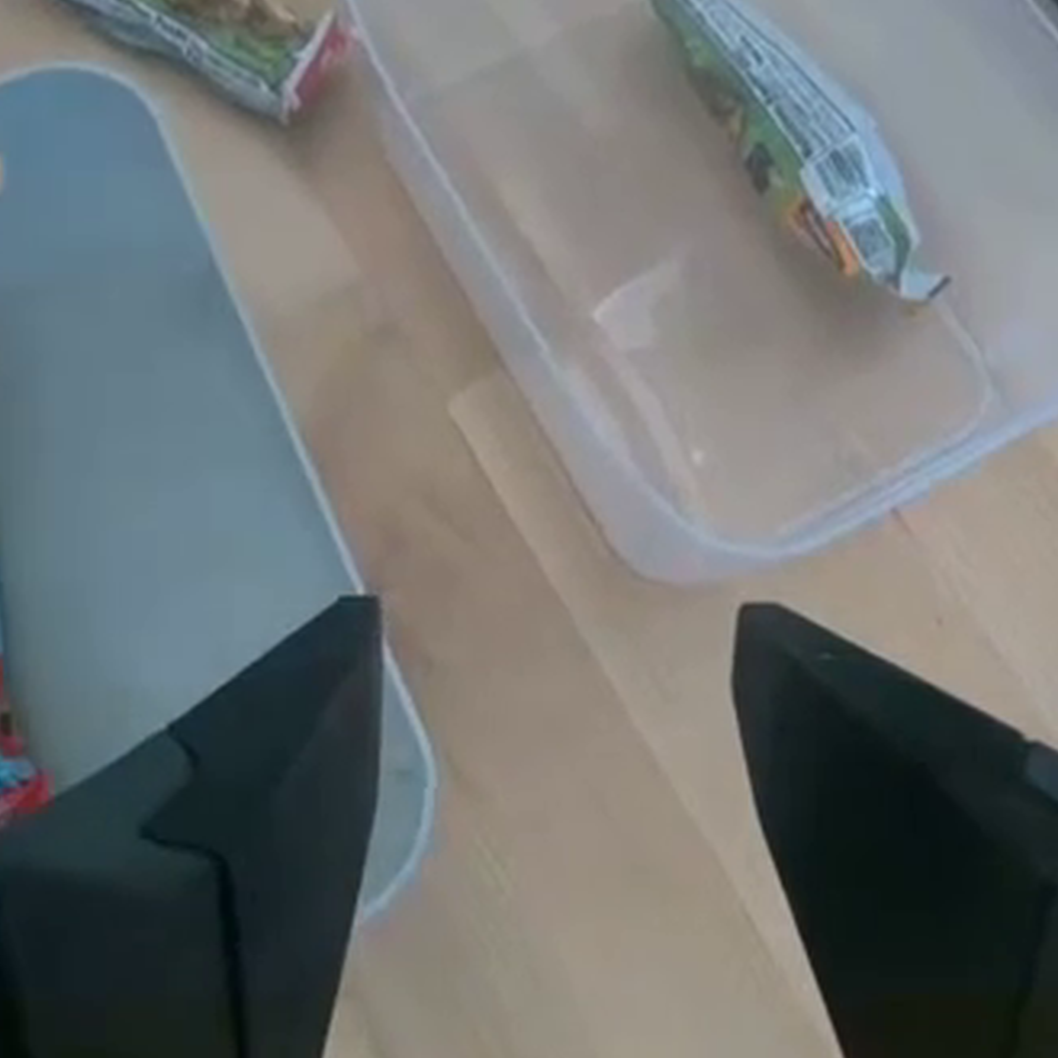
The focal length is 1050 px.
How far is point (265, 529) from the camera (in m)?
0.280
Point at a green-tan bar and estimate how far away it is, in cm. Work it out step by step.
Pixel: (783, 101)
Endpoints: (743, 163), (847, 99)
Size in the image = √((847 - 743)² + (163 - 99)²) = 122 px
Actual size ≈ 3.2 cm
Distance from the camera = focal length · actual size / size in the image = 1050 · 3.2 / 122 = 27.5 cm
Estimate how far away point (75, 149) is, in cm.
25.6
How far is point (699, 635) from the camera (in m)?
0.274
